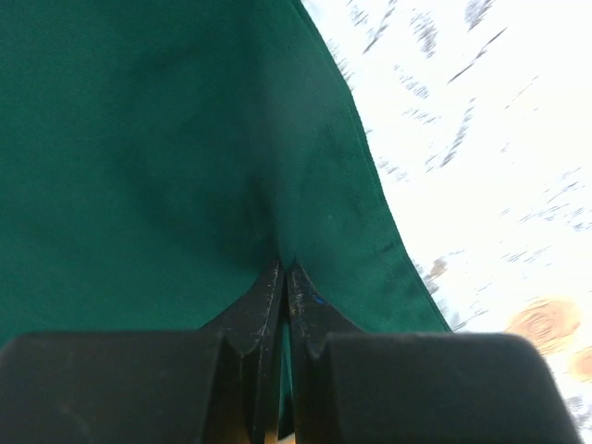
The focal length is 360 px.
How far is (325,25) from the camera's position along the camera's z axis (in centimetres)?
11.3

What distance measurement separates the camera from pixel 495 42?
116mm

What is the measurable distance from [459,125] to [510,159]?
0.97 inches

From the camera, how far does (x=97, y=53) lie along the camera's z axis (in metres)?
0.111

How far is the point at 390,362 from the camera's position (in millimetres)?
32

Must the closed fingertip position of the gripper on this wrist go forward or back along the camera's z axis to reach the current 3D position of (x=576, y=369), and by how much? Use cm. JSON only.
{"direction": "forward", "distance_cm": 2.7}

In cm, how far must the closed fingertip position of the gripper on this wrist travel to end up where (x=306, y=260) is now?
1.0

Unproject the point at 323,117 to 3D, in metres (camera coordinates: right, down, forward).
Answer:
(0.012, -0.037, 0.124)

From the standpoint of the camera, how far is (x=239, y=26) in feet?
0.362

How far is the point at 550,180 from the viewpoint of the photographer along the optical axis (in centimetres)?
13.6

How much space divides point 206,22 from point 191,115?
0.029m

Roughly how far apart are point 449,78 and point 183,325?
0.139 m

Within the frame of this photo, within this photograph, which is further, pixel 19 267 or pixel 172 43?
pixel 19 267

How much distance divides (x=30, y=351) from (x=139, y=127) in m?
0.103

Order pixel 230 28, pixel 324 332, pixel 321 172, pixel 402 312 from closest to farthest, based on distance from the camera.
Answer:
pixel 324 332 → pixel 230 28 → pixel 321 172 → pixel 402 312

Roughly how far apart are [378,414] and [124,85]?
12.2 cm

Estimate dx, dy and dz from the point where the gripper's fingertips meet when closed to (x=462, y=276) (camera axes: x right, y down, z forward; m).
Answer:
(0.075, 0.003, 0.003)

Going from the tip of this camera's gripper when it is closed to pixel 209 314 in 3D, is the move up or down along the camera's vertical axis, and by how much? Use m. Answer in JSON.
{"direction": "down", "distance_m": 0.020}

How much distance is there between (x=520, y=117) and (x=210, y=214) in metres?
0.116

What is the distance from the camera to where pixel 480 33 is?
0.115 m

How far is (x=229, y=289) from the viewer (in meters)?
0.149

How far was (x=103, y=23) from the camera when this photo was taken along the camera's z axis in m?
0.108

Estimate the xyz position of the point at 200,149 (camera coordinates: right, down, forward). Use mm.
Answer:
(-31, -27, 127)

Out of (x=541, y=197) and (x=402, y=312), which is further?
(x=402, y=312)

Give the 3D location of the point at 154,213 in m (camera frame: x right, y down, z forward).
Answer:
(-0.050, -0.005, 0.134)

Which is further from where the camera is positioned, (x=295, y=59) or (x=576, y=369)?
(x=576, y=369)

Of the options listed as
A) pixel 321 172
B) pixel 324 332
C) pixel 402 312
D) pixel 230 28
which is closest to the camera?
pixel 324 332
